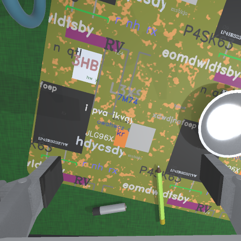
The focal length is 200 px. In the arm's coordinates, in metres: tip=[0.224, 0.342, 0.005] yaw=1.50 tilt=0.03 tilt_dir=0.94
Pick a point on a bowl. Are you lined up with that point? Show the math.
Bowl: pixel (231, 123)
Going straight down, the gripper lands at: (128, 130)
Error right in the picture: about 0.124 m
Error up in the picture: about 0.007 m
Picture right, in the arm's axes = (cos(yaw), sin(yaw)) = (cos(1.50), sin(1.50)) = (0.071, 0.997)
Picture up, in the arm's axes = (-sin(yaw), cos(yaw)) = (-0.997, 0.071)
Move = error right * picture right + error up * picture up = 0.124 * (0.071, 0.997) + 0.007 * (-0.997, 0.071) = (0.002, 0.124) m
New position = tip + move = (0.224, 0.342) + (0.002, 0.124) = (0.226, 0.466) m
Distance to move = sqrt(0.002^2 + 0.124^2) = 0.124 m
Lined up (within 0.02 m)? 0.124 >= 0.02, so no
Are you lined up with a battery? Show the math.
Battery: pixel (109, 209)
Going straight down, the gripper lands at: (128, 130)
Error right in the picture: about -0.029 m
Error up in the picture: about -0.105 m
Picture right, in the arm's axes = (cos(yaw), sin(yaw)) = (cos(1.50), sin(1.50)) = (0.071, 0.997)
Picture up, in the arm's axes = (-sin(yaw), cos(yaw)) = (-0.997, 0.071)
Move = error right * picture right + error up * picture up = -0.029 * (0.071, 0.997) + (-0.105) * (-0.997, 0.071) = (0.103, -0.036) m
New position = tip + move = (0.224, 0.342) + (0.103, -0.036) = (0.327, 0.306) m
Distance to move = sqrt(0.103^2 + (-0.036)^2) = 0.109 m
Lined up (within 0.02 m)? 0.109 >= 0.02, so no
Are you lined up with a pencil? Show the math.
Pencil: pixel (160, 195)
Going straight down, the gripper lands at: (128, 130)
Error right in the picture: about 0.040 m
Error up in the picture: about -0.088 m
Picture right, in the arm's axes = (cos(yaw), sin(yaw)) = (cos(1.50), sin(1.50)) = (0.071, 0.997)
Picture up, in the arm's axes = (-sin(yaw), cos(yaw)) = (-0.997, 0.071)
Move = error right * picture right + error up * picture up = 0.040 * (0.071, 0.997) + (-0.088) * (-0.997, 0.071) = (0.091, 0.034) m
New position = tip + move = (0.224, 0.342) + (0.091, 0.034) = (0.315, 0.376) m
Distance to move = sqrt(0.091^2 + 0.034^2) = 0.097 m
Lined up (within 0.02 m)? 0.097 >= 0.02, so no
